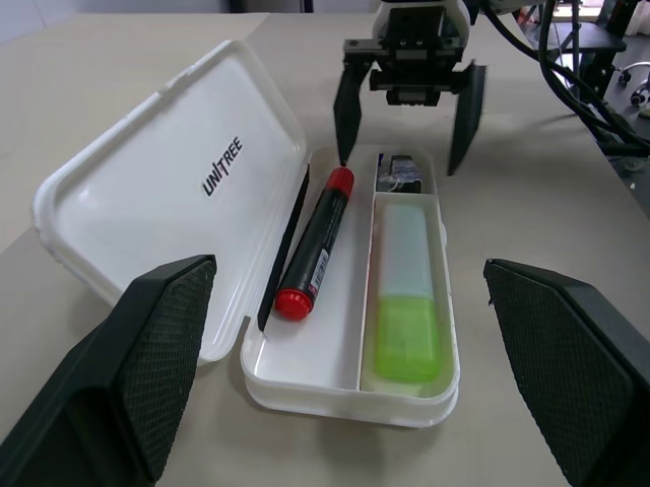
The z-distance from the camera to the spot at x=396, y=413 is 14.3 centimetres.
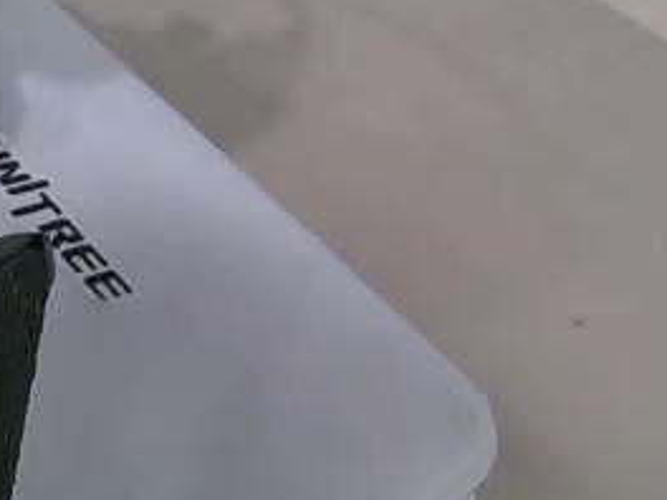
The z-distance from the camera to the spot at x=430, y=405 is 19.7 centimetres.
